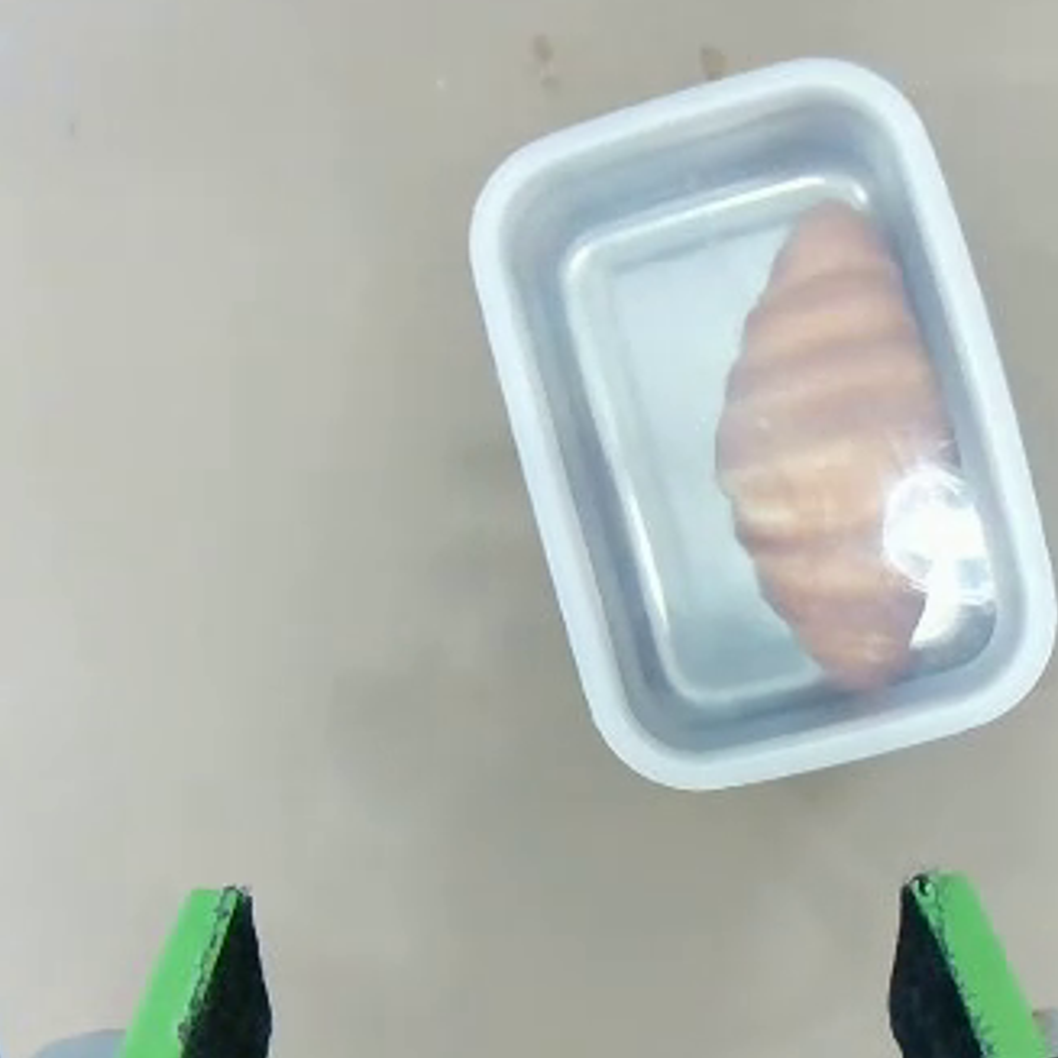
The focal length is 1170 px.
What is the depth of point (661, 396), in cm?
37.5
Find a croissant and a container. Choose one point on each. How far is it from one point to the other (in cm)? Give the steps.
Croissant: pixel (833, 412), depth ≈ 32.3 cm
Container: pixel (629, 234), depth ≈ 37.0 cm
Offset across the image ≈ 8.5 cm
Depth offset = 37.0 - 32.3 = 4.7 cm
Total distance = √(offset across the image² + depth offset²) = √(8.5² + 4.7²) = 9.7 cm
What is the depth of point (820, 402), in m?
0.325
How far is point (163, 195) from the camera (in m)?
0.413
